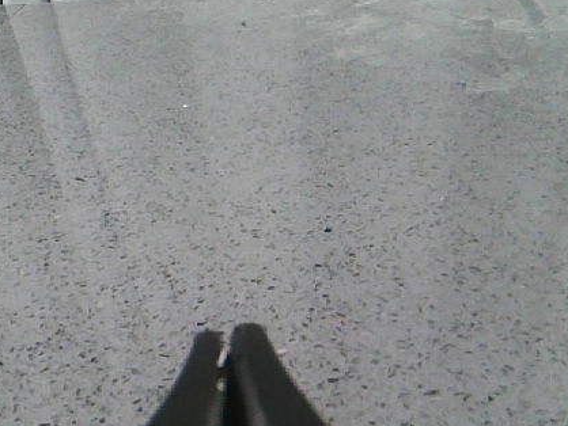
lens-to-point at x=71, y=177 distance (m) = 0.320
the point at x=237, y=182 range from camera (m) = 0.310
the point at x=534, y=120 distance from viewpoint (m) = 0.359
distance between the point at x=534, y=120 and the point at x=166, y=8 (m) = 0.346
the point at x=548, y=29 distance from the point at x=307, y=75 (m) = 0.182
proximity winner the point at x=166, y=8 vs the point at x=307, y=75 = point at x=307, y=75
